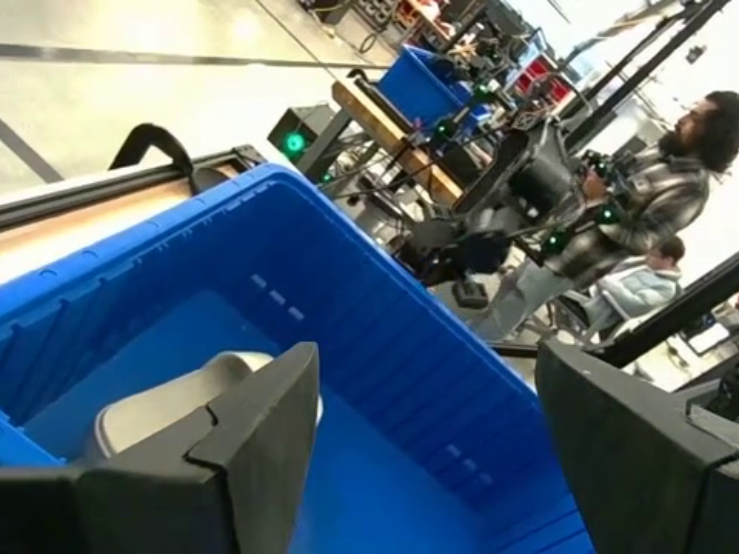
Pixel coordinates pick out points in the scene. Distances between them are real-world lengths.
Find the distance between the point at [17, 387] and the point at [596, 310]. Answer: I'd say 336 cm.
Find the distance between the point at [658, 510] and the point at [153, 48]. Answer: Straight line: 334 cm.
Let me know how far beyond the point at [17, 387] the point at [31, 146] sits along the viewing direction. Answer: 149 cm behind.
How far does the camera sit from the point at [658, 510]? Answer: It's 7 cm away.
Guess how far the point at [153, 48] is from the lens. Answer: 286 cm or so.
